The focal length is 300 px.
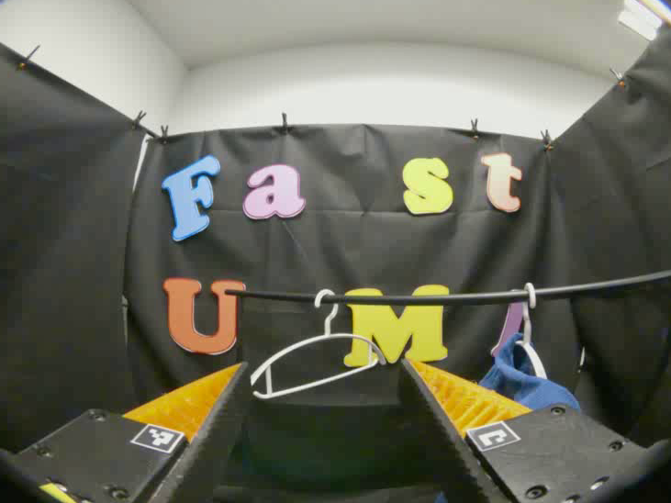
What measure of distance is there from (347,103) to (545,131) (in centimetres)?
112.6

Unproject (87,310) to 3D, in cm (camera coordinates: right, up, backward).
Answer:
(-73.9, -21.5, -63.3)

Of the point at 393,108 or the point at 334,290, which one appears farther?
the point at 393,108

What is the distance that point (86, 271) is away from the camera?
64.8 centimetres

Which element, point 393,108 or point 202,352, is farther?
point 393,108

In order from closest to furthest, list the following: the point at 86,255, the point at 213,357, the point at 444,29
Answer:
the point at 86,255 → the point at 213,357 → the point at 444,29

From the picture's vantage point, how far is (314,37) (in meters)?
1.68

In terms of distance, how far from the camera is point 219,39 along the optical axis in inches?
61.42

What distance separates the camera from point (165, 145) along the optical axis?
3.172ft

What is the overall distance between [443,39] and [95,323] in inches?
110.09

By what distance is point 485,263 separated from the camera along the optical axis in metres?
0.88

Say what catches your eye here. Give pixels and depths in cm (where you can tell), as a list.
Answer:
- rail (477, 296): 34.3 cm
- empty white hanger (312, 361)

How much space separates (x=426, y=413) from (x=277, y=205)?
88.9cm

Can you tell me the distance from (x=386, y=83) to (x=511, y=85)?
0.87m

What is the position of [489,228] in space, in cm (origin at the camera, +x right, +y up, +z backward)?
(51.9, 8.4, -89.0)

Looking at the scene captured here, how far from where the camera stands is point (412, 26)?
59.24 inches

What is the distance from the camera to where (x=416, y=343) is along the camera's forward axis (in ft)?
2.68

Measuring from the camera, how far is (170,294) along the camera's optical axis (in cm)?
86.4
